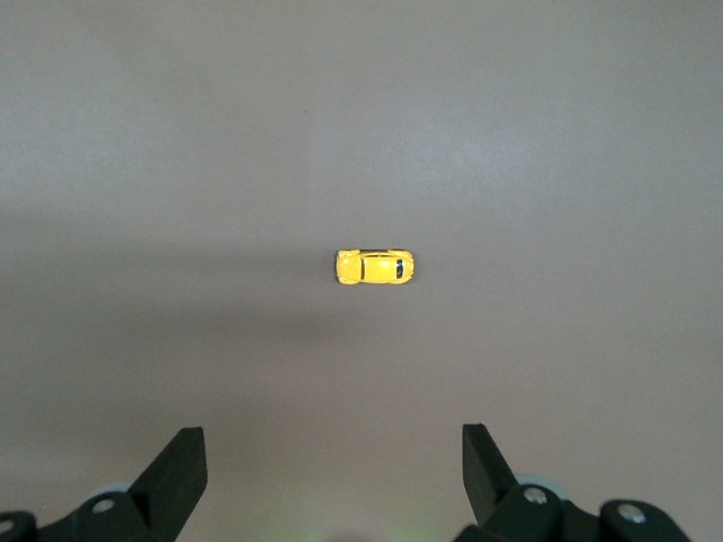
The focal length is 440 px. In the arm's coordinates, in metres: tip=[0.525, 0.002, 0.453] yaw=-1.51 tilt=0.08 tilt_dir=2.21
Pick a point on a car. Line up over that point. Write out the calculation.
Car: pixel (373, 267)
Spot straight below the gripper: (373, 267)
Offset right in the image ≈ 0.001 m
Offset up in the image ≈ 0.000 m
Image right, in the arm's axes = (cos(yaw), sin(yaw)) = (cos(-1.51), sin(-1.51)) = (0.061, -0.998)
Image up, in the arm's axes = (-sin(yaw), cos(yaw)) = (0.998, 0.061)
Move = offset right × image right + offset up × image up = 0.001 × (0.061, -0.998) + 0.000 × (0.998, 0.061) = (0.000, -0.001) m
New position = tip + move = (0.525, 0.002) + (0.000, -0.001) = (0.525, 0.001) m
Length of the move = √(0.000² + (-0.001)²) = 0.001 m
Already lined up (within 0.02 m)? 0.001 < 0.02, so yes
